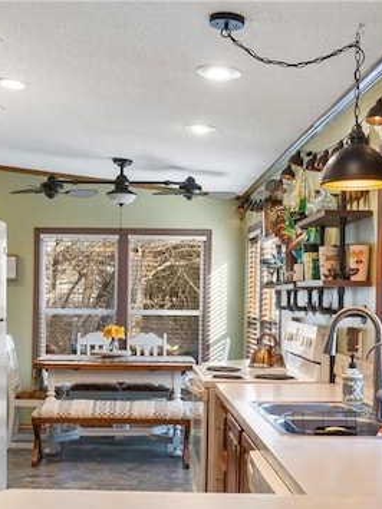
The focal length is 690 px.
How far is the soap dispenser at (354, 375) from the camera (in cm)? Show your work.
Opposite edges: (352, 353), (352, 404)
Physical size ≈ 21.3 cm
Size in the image = 404 - 353 = 51 px
Depth = focal length * physical size / size in the image = 690 * 21.3 / 51 = 288.2 cm
